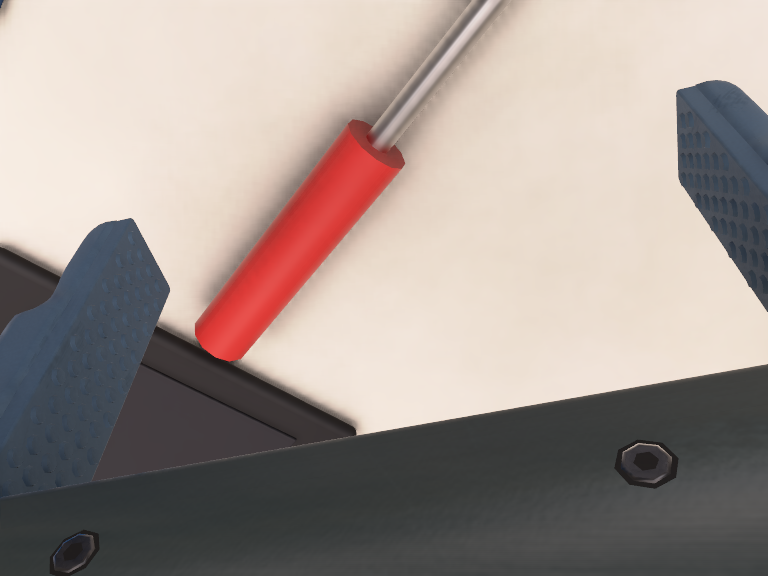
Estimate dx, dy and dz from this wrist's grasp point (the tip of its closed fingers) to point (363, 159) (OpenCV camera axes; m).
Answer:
(-0.008, -0.013, 0.027)

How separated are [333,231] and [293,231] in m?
0.01

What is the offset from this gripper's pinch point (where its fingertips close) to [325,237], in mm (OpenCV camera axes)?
(-19, 5, 40)

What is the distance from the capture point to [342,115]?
19.0 cm

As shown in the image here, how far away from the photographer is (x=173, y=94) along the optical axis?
0.19m

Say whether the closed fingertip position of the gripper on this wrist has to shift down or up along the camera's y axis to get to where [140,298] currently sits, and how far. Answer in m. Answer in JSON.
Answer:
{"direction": "down", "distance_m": 0.021}

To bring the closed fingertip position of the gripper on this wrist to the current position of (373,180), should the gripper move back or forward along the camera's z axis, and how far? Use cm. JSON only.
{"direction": "forward", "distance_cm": 3.0}

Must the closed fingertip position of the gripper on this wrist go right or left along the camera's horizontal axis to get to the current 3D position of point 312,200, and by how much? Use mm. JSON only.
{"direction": "left", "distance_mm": 22}

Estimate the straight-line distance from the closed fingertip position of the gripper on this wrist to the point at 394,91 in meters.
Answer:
0.05

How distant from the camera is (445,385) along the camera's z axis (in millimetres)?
246

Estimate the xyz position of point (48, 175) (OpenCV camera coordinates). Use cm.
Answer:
(-9.2, -3.1, 20.1)

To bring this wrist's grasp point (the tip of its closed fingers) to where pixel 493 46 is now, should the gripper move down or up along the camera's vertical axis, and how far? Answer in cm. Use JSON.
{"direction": "up", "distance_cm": 4.1}

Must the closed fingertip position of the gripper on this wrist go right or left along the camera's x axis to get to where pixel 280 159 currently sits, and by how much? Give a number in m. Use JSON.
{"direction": "left", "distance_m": 0.031}

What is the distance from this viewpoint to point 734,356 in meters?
0.24

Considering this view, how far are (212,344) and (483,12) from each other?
11.8cm

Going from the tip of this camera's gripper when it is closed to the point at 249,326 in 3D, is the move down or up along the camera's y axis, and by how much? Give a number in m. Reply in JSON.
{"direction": "down", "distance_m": 0.030}

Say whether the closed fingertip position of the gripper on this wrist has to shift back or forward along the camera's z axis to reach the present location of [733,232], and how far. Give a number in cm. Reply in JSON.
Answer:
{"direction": "back", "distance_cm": 3.2}

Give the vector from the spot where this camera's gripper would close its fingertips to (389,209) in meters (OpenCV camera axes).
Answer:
(-0.002, -0.004, 0.055)

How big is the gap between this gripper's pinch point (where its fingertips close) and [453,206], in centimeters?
5.7
